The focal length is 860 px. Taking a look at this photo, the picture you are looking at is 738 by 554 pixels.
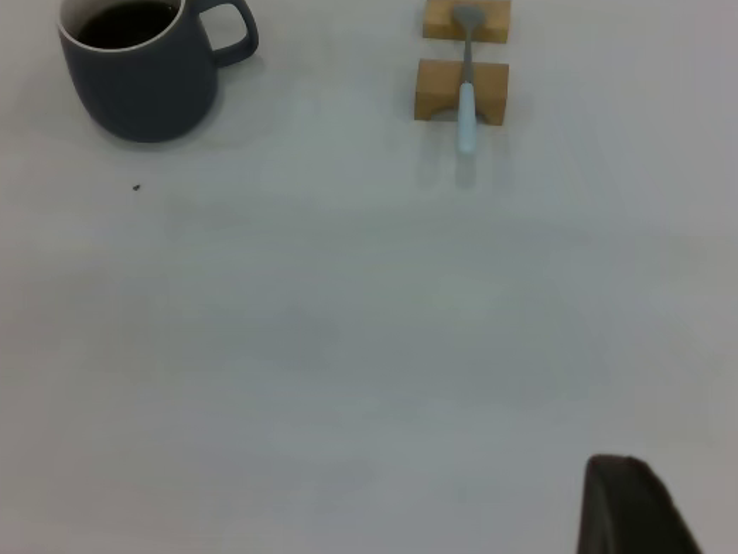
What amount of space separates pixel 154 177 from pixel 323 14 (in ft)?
0.60

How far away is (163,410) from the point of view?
49.0 cm

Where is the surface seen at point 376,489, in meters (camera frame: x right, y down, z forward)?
(0.004, 0.115, 0.466)

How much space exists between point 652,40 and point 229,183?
12.48 inches

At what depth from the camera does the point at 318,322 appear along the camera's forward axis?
516 mm

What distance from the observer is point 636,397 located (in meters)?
0.49

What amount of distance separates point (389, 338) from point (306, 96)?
0.644 ft

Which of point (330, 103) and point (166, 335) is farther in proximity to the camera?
point (330, 103)

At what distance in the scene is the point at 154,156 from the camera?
581 millimetres

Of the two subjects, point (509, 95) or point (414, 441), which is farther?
point (509, 95)

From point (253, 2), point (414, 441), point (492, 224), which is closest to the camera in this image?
point (414, 441)

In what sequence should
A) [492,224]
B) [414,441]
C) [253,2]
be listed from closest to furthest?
[414,441] → [492,224] → [253,2]

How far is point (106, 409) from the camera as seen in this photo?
1.613ft

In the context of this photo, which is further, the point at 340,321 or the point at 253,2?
the point at 253,2

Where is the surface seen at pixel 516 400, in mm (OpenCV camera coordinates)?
(84, 70, 489)

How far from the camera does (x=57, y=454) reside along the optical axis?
479 mm

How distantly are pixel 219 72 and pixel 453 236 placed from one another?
0.21 m

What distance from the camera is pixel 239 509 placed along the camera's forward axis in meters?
0.46

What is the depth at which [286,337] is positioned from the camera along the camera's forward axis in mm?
512

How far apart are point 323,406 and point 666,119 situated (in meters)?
0.30

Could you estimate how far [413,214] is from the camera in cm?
55.3

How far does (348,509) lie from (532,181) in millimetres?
244

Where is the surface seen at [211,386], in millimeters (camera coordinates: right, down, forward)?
(-91, 64, 497)
